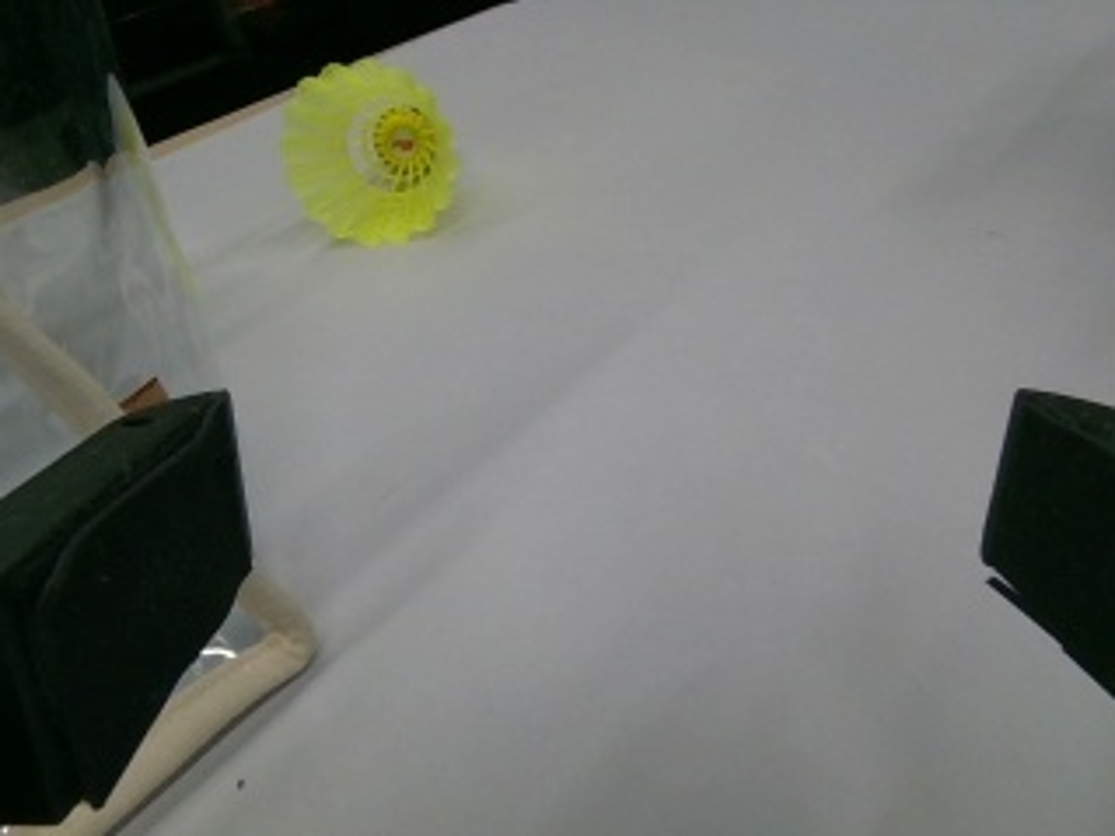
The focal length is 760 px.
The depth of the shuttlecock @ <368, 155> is 288 mm.
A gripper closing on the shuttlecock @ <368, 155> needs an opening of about 63 mm.
